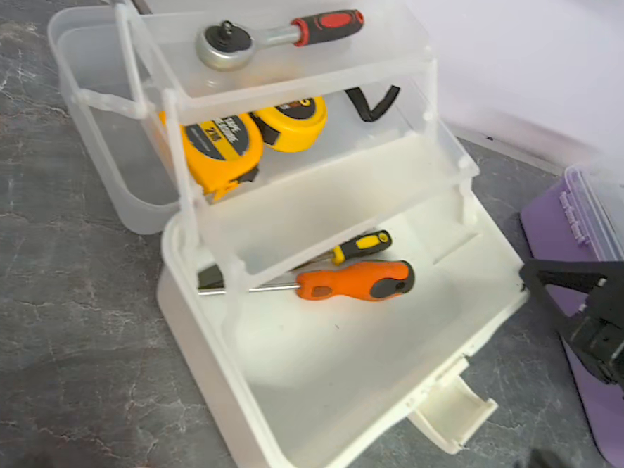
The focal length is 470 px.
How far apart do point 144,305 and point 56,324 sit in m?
0.054

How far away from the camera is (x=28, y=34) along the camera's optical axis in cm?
35.8

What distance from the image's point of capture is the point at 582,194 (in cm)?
50.0

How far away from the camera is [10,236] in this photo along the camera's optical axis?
288 mm

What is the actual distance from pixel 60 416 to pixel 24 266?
0.294ft

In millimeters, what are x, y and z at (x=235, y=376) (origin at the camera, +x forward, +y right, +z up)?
(256, -42, -71)

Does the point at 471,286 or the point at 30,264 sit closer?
the point at 30,264

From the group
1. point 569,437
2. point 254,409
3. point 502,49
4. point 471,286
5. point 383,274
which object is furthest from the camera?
point 502,49

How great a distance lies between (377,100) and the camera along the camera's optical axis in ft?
1.259

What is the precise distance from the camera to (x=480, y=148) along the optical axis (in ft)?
1.953

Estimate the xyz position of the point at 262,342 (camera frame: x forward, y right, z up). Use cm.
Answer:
(33.9, -3.7, -7.2)

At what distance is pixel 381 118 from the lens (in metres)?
0.383

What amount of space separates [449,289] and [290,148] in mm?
184

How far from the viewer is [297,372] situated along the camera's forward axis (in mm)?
341

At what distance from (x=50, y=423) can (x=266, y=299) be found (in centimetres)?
15.7

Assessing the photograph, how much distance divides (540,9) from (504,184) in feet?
0.593

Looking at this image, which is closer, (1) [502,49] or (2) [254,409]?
(2) [254,409]

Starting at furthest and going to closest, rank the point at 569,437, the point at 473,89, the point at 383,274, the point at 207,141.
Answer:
the point at 473,89 > the point at 569,437 > the point at 383,274 > the point at 207,141

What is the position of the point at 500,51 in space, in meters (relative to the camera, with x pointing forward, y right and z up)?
(0.539, 0.208, 0.191)

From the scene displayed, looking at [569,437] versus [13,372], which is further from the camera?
[569,437]

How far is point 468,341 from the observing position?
1.069 feet

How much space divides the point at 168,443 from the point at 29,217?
16.3 centimetres

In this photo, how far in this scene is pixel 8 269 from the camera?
0.279m
